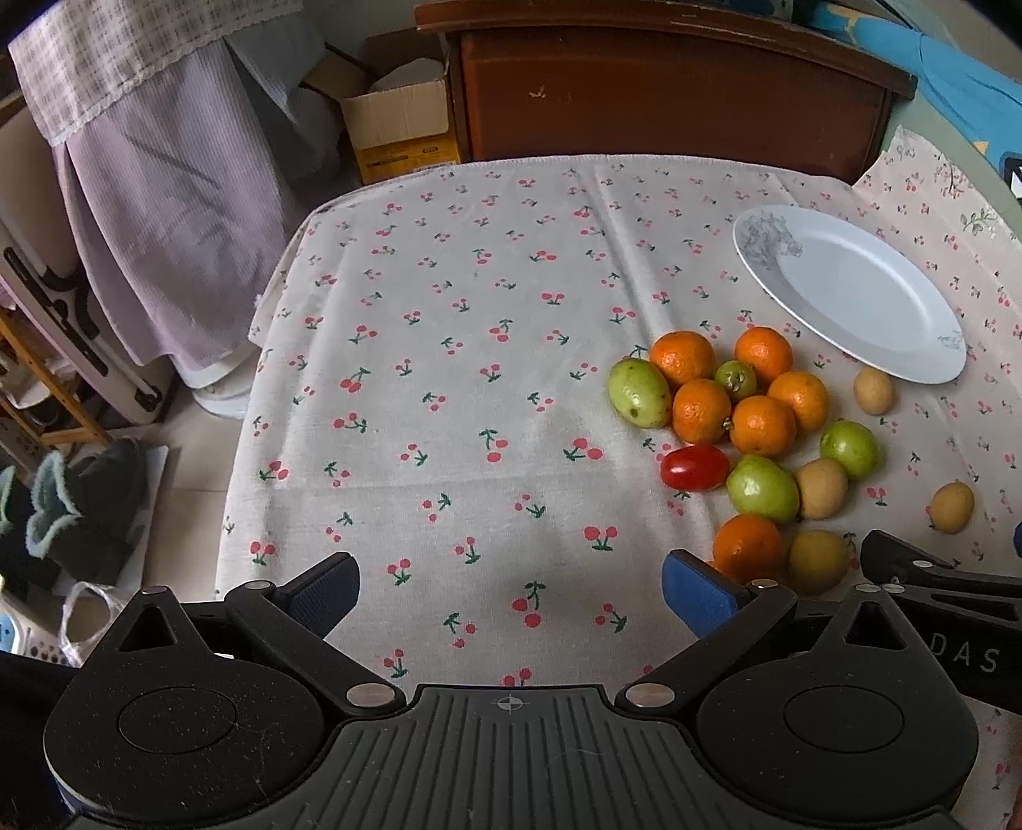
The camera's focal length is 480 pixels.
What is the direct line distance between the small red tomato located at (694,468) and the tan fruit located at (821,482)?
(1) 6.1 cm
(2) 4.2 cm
(1)
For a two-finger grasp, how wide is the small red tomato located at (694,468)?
2.0 cm
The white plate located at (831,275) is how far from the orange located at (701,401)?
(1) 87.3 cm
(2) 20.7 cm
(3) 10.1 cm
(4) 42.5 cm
(2)
